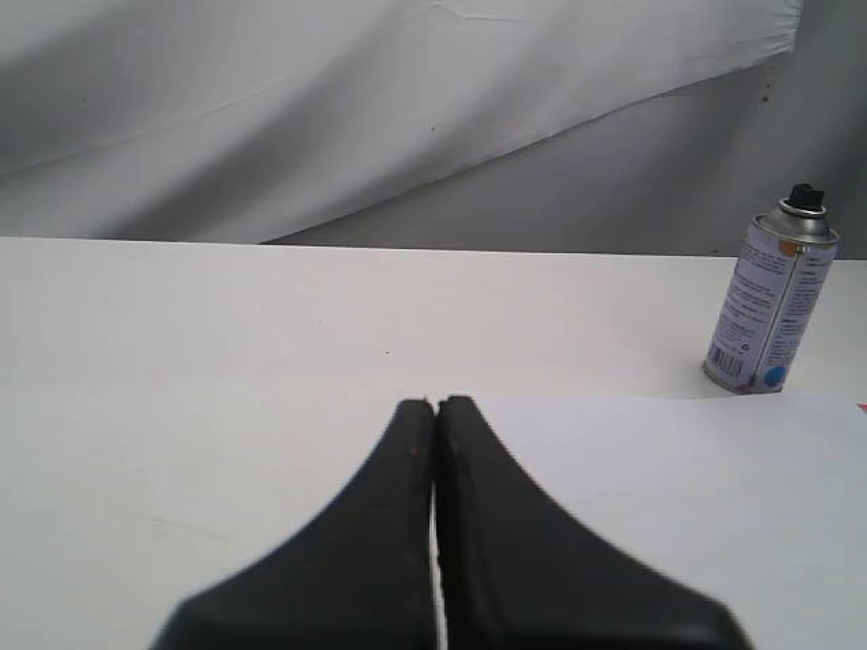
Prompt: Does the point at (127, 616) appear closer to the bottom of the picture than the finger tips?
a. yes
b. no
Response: a

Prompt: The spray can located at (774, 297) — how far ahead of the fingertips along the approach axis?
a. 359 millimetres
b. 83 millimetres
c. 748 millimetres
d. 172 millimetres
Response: a

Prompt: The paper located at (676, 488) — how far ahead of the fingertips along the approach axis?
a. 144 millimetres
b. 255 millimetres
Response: b

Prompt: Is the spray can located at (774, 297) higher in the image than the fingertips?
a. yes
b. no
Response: a

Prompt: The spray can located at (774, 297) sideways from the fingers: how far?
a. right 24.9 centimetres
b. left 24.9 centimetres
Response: a

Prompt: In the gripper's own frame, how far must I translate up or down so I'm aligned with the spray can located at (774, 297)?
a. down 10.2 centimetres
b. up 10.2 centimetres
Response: a

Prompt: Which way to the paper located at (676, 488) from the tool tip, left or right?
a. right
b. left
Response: a

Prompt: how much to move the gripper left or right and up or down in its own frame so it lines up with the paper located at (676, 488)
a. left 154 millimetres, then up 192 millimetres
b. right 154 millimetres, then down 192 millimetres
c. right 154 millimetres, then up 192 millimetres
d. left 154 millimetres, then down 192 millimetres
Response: b

